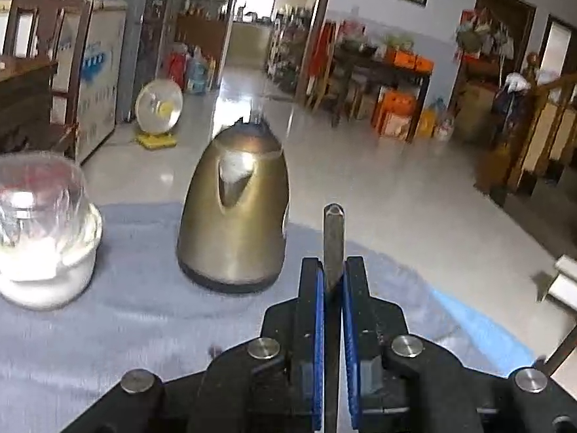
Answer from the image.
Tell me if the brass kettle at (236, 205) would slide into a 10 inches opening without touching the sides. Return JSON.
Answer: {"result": true}
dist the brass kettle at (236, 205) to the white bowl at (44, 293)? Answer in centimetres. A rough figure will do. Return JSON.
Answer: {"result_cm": 26}
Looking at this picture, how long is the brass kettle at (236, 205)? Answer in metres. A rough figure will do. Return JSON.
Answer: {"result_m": 0.23}
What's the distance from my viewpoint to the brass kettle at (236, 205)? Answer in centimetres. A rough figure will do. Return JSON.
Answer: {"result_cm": 48}
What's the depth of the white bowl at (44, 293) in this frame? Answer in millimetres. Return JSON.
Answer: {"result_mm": 359}
